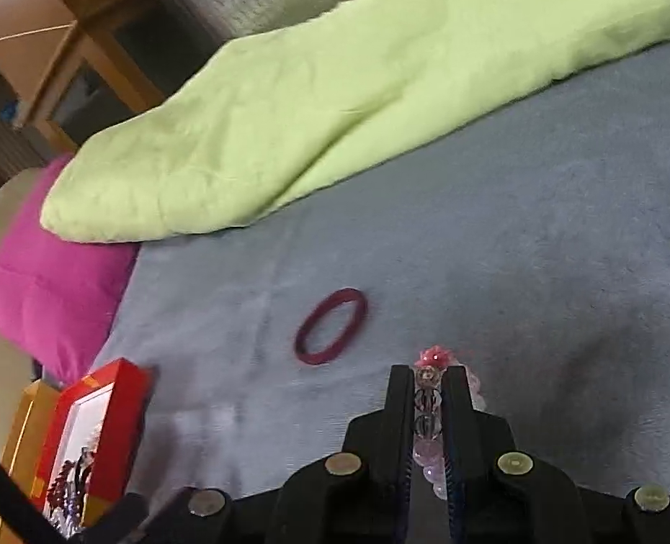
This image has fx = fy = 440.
Identify the one closer to the camera: the surface at (411, 250) or the surface at (469, 453). Reply in plain English.
The nearer to the camera, of the surface at (411, 250) and the surface at (469, 453), is the surface at (469, 453).
Measure the straight-line distance from the surface at (187, 25) to the surface at (490, 187). Answer in millimeters. Reply in plain English.
The segment joining the surface at (187, 25) and the surface at (490, 187) has a length of 998 mm.
Looking at this photo, what's the depth of the surface at (187, 450)? Answer in millimeters. Reply in plain English.
The depth of the surface at (187, 450) is 289 mm.
What's the z-distance of the surface at (326, 178) from the camera? Answer in millimeters. Reply in plain English.
In camera coordinates, the surface at (326, 178) has a depth of 383 mm.
Can you see whether the surface at (187, 25) or the surface at (499, 150) is farther from the camera? Reply in plain English.
In this photo, of the surface at (187, 25) and the surface at (499, 150), the more distant one is the surface at (187, 25).
